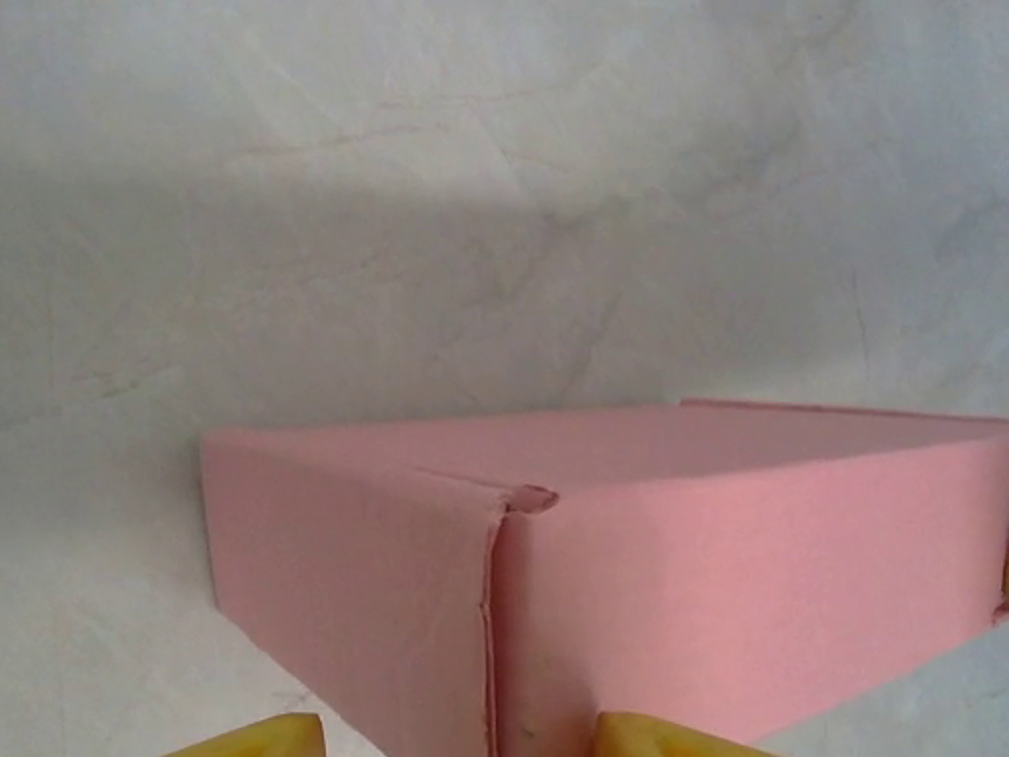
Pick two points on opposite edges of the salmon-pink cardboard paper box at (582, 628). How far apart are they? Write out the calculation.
Physical span ≈ 14.8 cm
Edges: (262, 648), (1002, 604)
Span in the image = √((1002 − 262)² + (648 − 604)²) = 741 px
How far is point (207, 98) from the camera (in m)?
0.175
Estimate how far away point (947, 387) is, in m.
0.368
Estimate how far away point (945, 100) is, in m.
0.387
